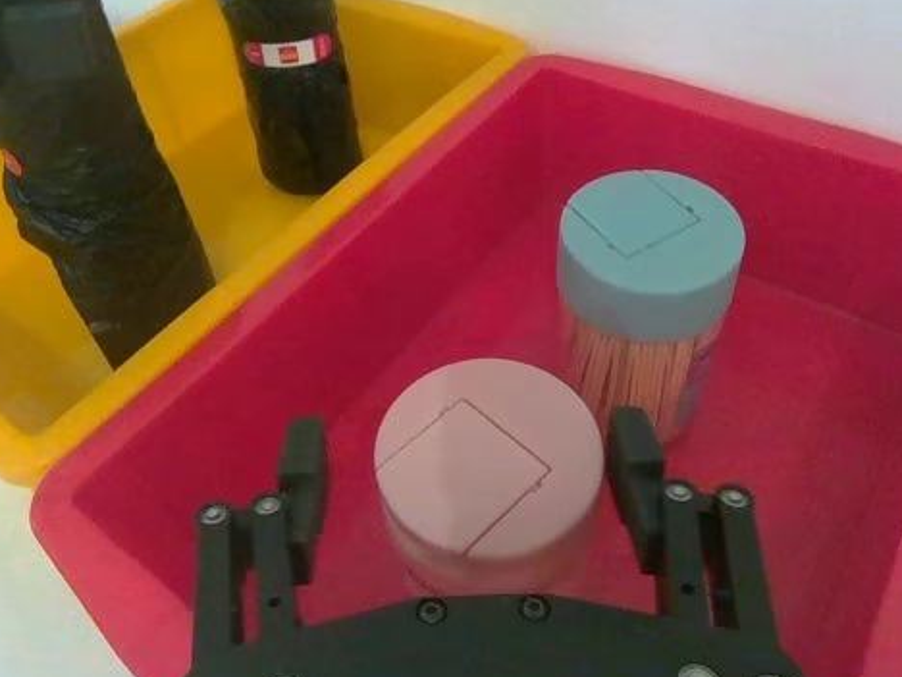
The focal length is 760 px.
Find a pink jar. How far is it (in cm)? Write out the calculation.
Position in the image: (490, 475)
Opposite edges: (374, 462), (604, 462)
Apparent span = 604 − 374 = 230 px
True span ≈ 4.8 cm
Distance from the camera = focal length × true span ÷ apparent span = 760 × 4.8 ÷ 230 = 15.9 cm
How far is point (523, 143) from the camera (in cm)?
29.8
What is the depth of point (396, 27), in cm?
33.1
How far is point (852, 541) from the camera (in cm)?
21.8
